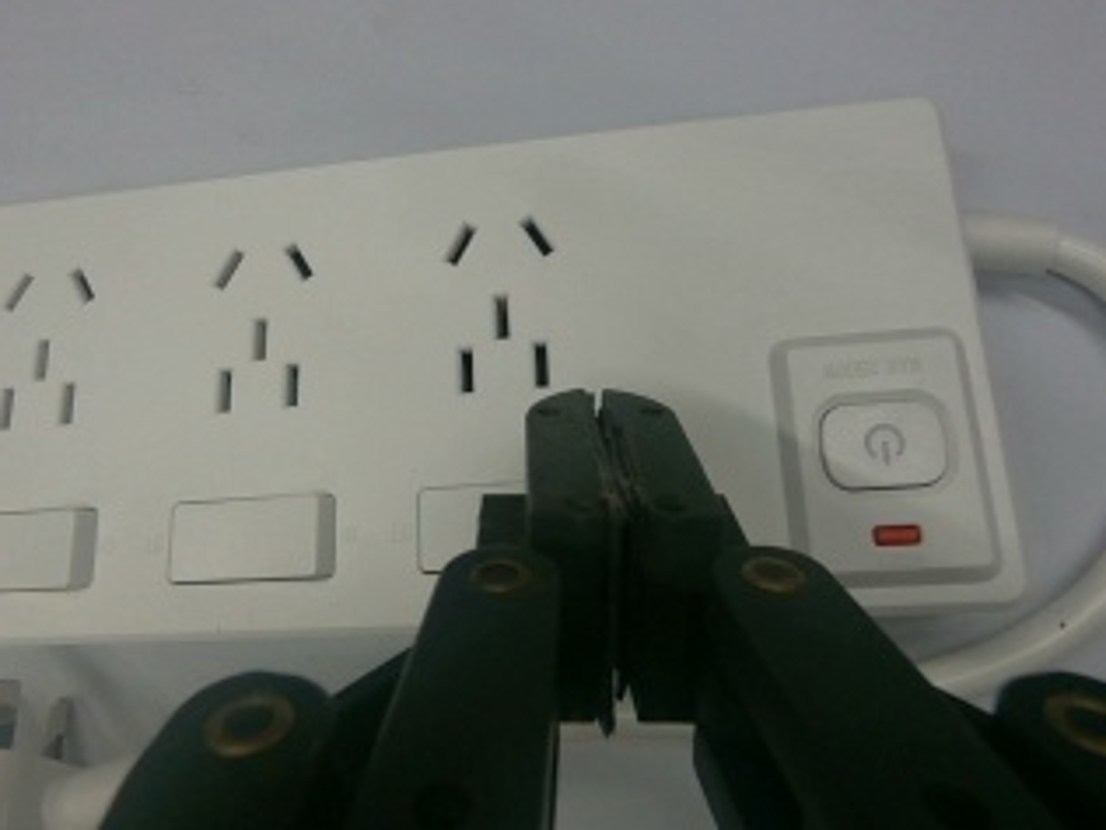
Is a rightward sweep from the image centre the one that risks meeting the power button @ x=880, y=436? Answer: yes
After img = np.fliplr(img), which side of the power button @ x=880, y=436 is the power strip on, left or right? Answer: right
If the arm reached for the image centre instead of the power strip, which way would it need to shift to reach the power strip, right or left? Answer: left
